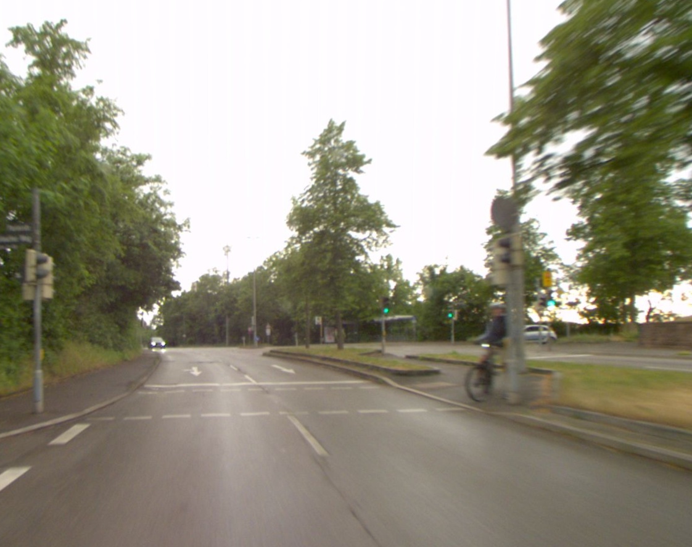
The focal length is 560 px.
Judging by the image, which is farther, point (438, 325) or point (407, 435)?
point (438, 325)

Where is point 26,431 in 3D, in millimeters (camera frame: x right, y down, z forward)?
(-5269, 2575, 8183)

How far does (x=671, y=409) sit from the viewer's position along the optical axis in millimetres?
9081

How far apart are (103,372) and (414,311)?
5191 cm

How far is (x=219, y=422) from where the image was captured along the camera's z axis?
9.94 metres

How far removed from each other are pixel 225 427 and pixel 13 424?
12.4ft

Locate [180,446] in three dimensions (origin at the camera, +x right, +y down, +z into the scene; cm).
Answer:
(-243, 251, 770)

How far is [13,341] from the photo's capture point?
12.7 m

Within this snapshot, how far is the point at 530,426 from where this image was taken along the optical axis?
8.91 metres

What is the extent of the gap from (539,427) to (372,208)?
19.8 metres

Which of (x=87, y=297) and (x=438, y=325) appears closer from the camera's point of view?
(x=87, y=297)

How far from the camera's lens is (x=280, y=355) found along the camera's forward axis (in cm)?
3140

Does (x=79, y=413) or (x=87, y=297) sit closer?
(x=79, y=413)

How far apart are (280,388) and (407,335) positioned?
158 ft

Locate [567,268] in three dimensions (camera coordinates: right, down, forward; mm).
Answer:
(19824, -146, 59826)

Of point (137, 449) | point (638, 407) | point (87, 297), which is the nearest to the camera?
point (137, 449)

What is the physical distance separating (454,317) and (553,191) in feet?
157

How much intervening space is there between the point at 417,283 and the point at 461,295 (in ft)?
46.8

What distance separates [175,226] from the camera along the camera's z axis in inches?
1276

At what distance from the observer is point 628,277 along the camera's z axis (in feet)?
130

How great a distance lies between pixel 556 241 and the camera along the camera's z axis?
52.3 m

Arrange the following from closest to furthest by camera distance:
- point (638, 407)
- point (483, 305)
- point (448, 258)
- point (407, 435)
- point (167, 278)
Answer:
point (407, 435), point (638, 407), point (167, 278), point (483, 305), point (448, 258)

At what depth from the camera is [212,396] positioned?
1380 centimetres
